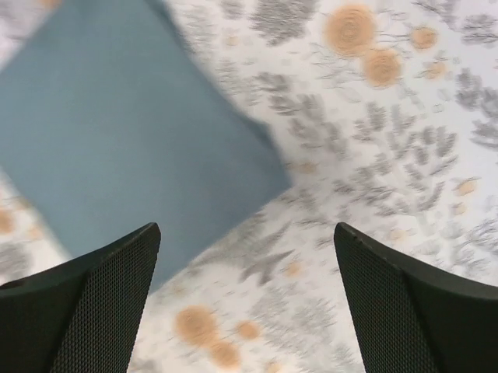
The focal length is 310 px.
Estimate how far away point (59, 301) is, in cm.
7.1
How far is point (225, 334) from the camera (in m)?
0.31
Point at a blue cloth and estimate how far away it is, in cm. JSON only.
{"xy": [120, 140], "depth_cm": 30.4}
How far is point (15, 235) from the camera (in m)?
0.35
